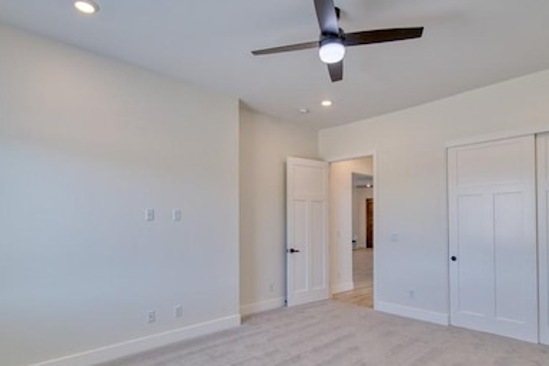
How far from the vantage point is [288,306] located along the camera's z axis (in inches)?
192

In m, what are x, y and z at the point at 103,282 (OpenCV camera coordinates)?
(-1.62, 0.96, 3.12)

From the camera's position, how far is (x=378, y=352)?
10.5 ft

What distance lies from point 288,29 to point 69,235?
8.47ft

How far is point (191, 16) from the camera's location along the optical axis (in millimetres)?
2712

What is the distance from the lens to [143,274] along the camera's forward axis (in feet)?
11.2

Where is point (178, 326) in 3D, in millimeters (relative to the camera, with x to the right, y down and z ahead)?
(-1050, 1602, 3585)

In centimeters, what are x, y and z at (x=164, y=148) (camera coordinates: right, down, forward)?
(-119, -34, 373)

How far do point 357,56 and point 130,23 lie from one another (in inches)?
77.8

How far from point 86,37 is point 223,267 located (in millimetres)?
2688

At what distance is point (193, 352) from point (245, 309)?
4.60 ft

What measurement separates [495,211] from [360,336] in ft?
7.02

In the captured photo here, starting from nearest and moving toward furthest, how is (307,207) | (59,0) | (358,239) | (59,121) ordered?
1. (59,0)
2. (59,121)
3. (307,207)
4. (358,239)

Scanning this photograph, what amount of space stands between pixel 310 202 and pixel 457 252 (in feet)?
7.16

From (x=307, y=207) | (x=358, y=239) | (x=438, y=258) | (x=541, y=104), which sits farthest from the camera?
(x=358, y=239)

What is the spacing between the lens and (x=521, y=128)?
12.4ft

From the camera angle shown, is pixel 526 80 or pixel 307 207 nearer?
pixel 526 80

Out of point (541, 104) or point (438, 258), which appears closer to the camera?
point (541, 104)

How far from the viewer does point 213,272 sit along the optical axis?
3987 mm

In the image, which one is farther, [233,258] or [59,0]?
[233,258]

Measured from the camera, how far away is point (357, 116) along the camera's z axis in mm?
5158

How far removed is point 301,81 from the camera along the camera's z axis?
389 cm

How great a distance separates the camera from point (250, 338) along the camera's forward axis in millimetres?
3610
